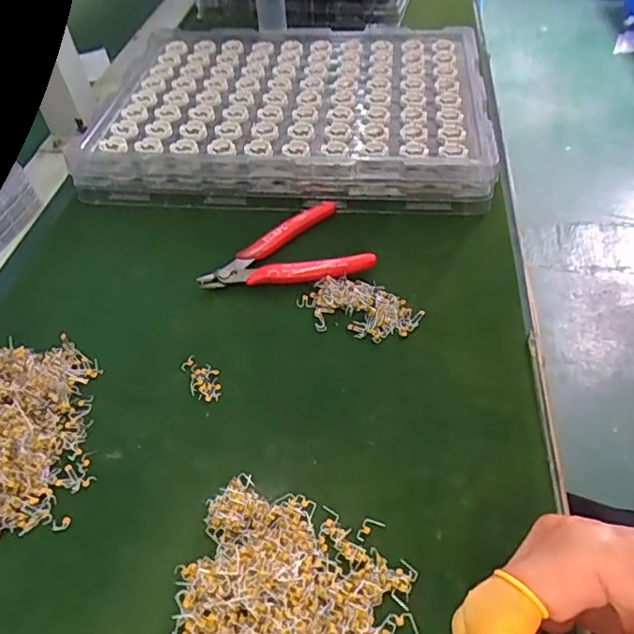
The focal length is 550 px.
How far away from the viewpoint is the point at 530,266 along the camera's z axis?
139.6 cm

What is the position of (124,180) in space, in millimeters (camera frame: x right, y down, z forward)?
(-161, -114, 465)

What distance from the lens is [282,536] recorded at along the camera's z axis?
0.897 ft

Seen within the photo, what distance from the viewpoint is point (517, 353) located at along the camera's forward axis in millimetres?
348

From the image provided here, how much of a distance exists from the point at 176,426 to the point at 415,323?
0.546 ft

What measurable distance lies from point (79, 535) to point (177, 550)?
2.09 inches

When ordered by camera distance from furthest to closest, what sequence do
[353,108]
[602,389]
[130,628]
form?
[602,389], [353,108], [130,628]

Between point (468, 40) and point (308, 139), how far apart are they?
0.238 metres

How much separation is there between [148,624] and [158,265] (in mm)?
253

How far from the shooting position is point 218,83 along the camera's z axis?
1.765 feet

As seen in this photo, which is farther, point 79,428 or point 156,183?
point 156,183

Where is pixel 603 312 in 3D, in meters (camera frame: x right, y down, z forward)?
(0.664, -0.010, 1.285)

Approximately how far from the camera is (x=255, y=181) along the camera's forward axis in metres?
0.449

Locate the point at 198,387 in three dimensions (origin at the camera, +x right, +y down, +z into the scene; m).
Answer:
(-0.073, 0.044, 0.344)

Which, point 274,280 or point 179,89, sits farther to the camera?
point 179,89

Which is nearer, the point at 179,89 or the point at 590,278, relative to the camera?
the point at 179,89

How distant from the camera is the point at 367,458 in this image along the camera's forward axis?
311mm

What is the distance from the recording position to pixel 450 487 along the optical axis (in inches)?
11.65

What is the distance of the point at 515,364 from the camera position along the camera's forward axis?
342mm

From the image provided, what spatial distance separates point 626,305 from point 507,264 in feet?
3.466

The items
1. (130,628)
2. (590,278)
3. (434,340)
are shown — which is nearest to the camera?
(130,628)

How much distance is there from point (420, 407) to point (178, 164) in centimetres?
28.0

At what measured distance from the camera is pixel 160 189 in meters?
0.463
